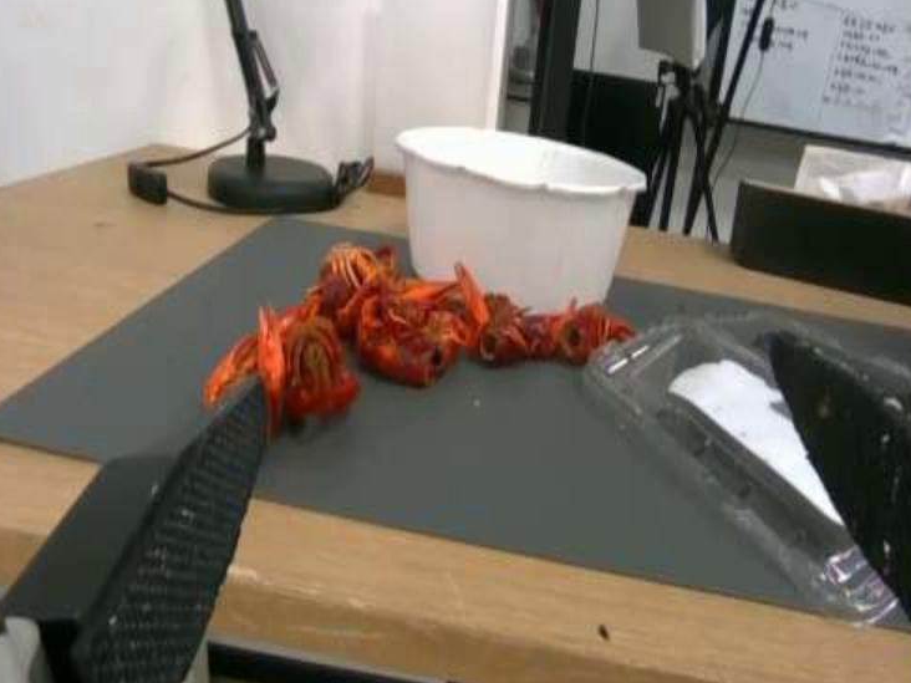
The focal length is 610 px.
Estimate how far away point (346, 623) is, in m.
0.244
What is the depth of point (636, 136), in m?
2.643
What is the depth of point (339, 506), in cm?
28.7
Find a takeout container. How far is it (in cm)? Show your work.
Position in the image: (525, 208)
Opposite edges: (406, 185), (620, 246)
Span in the image = √((620 − 406)² + (246 − 185)²) = 223 px
Actual span ≈ 18.2 cm
Depth = focal length × actual span ÷ span in the image = 610 × 18.2 ÷ 223 = 49.8 cm
